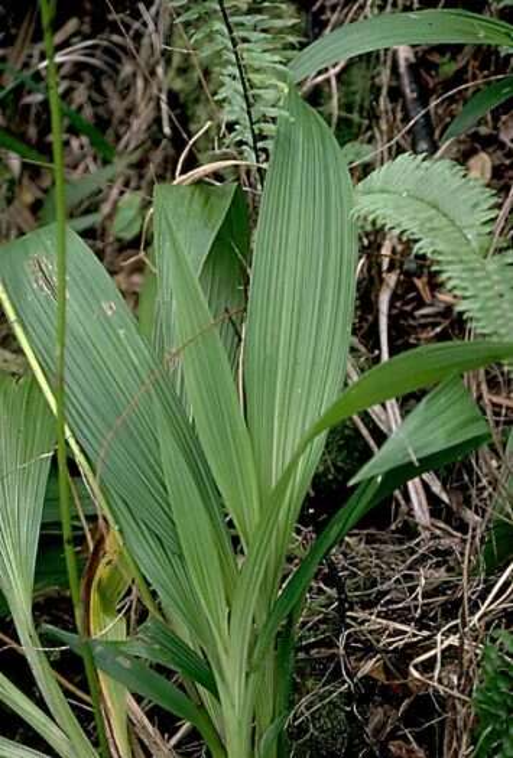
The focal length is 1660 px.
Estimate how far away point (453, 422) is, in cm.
90.3
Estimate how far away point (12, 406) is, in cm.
111.7
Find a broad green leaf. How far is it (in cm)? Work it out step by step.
Location: (295, 331)
Edge pixels: (239, 695), (317, 114)
Size in pixels = √((317 - 239)² + (695 - 114)²) = 586 px
Physical size ≈ 37.0 cm
Distance = focal length × physical size / size in pixels = 1660 × 37.0 / 586 = 104.8 cm
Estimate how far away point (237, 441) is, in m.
1.008
